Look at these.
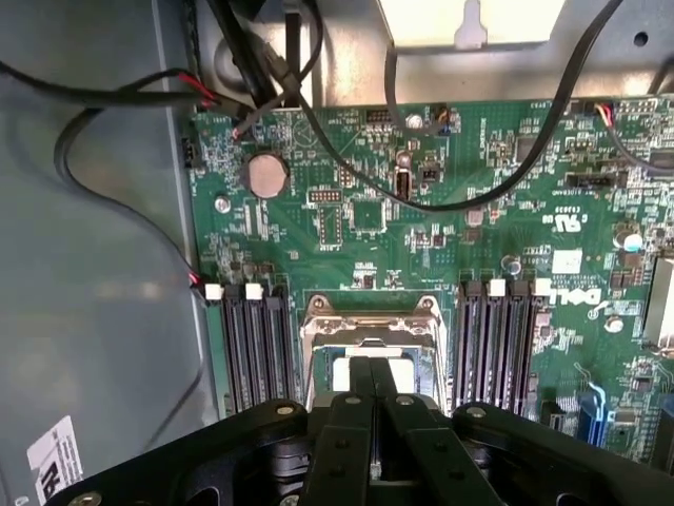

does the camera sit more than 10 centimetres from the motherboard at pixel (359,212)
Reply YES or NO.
YES.
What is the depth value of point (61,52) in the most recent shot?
12.7 centimetres.
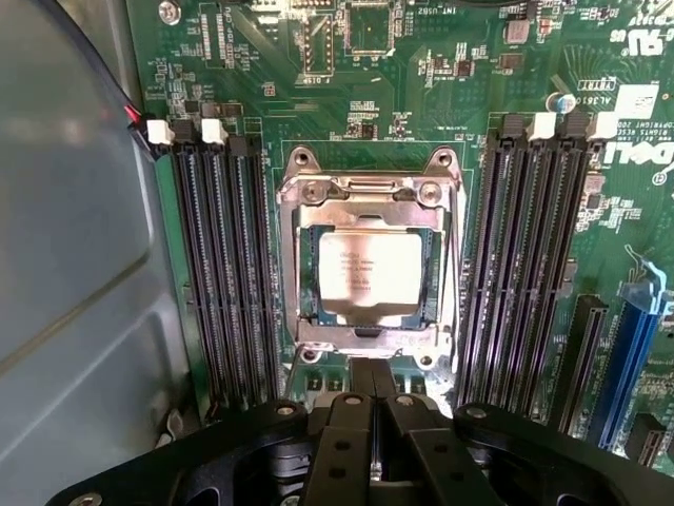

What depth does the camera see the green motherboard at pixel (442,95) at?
15.3 centimetres.
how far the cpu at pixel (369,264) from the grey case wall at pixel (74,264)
10.6 centimetres.
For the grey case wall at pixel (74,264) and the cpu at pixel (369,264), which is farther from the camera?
The cpu.
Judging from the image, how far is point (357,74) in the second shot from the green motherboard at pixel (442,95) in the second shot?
3.3 centimetres.
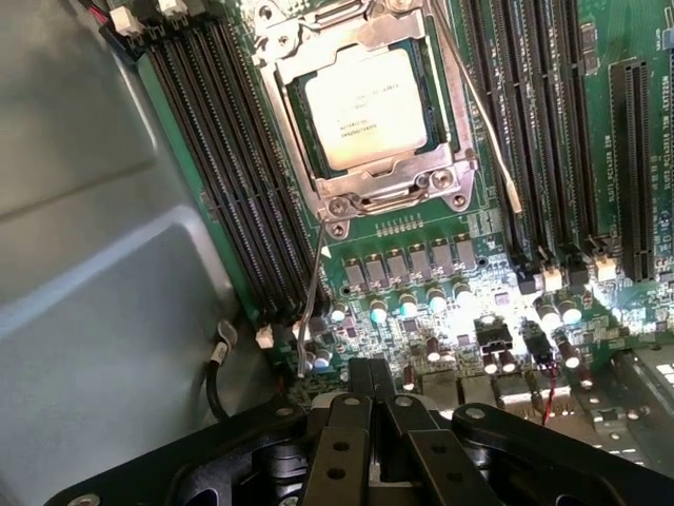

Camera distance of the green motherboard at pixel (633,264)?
17.3 centimetres.
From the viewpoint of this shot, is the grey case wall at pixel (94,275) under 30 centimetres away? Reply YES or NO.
YES.
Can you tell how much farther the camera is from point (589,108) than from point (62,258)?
3.3 centimetres.
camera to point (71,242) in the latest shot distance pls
13.1 centimetres.
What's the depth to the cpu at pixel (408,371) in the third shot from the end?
21.7 centimetres.
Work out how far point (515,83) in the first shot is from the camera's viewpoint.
19.3 centimetres.
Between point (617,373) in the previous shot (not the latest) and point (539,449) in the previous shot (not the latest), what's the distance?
12.8 centimetres.
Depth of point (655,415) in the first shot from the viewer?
21.9 centimetres.
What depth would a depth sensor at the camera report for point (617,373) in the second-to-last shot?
18.3 centimetres.
